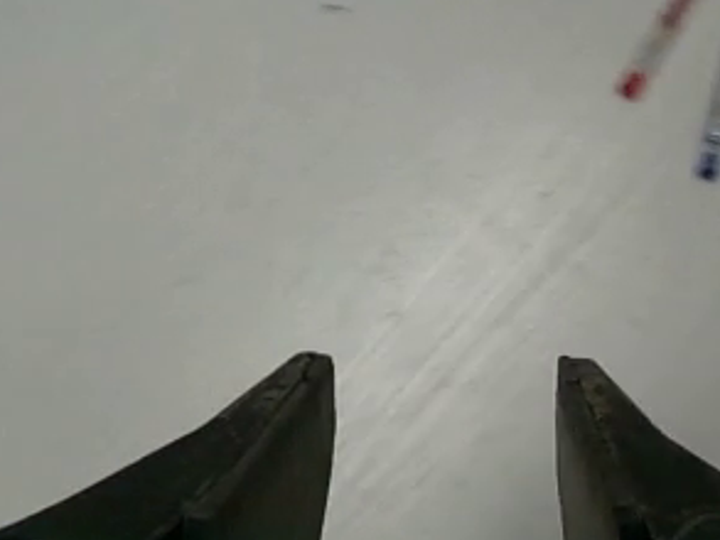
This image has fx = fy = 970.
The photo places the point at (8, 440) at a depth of 15.3 inches.
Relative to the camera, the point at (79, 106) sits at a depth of 15.9 inches.
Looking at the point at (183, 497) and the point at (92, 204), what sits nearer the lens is the point at (183, 497).
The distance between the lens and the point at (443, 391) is 14.4 inches.
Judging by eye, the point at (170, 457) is 4.1 inches from the camera.
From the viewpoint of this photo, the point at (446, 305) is 14.6 inches away.
